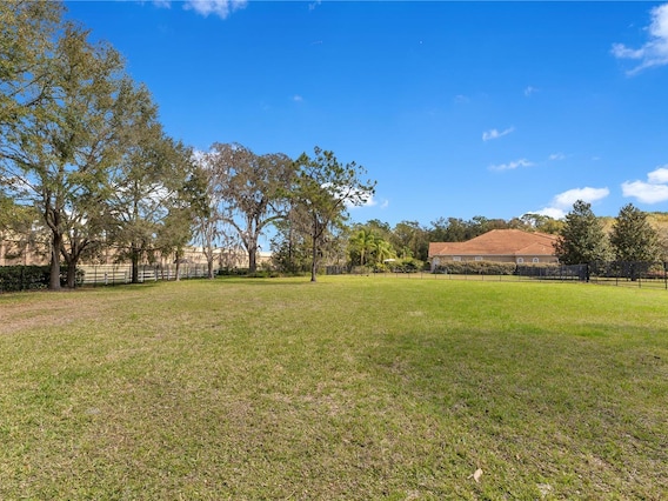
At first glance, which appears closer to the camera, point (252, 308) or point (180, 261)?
point (252, 308)

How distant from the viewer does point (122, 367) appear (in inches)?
179

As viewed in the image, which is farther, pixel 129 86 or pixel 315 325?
pixel 129 86

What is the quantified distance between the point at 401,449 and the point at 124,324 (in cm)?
700

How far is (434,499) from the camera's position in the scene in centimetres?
217

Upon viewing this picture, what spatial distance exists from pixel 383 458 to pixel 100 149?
61.5 feet

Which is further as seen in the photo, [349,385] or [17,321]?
[17,321]

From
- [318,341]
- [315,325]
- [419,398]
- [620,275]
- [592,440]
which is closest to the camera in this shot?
[592,440]

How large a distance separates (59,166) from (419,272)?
1431 inches

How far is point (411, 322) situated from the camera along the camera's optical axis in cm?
793

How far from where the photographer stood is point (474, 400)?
3656 mm

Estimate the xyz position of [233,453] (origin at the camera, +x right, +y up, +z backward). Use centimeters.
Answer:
(-74, -149, -260)

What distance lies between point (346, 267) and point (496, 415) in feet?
124

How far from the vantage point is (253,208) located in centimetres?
3166

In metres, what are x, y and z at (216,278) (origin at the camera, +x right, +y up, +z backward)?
(-9.90, -2.33, -29.73)

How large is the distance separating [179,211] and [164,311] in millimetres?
13232

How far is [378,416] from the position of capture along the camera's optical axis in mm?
3277

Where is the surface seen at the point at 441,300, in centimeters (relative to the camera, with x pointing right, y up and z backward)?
(368, -171, -1234)

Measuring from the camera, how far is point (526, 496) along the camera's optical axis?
221cm

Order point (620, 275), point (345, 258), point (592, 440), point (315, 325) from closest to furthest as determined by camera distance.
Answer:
point (592, 440) → point (315, 325) → point (620, 275) → point (345, 258)

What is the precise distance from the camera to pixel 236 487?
222 centimetres

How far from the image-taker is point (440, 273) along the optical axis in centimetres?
4078

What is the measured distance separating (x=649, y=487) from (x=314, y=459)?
7.05 feet
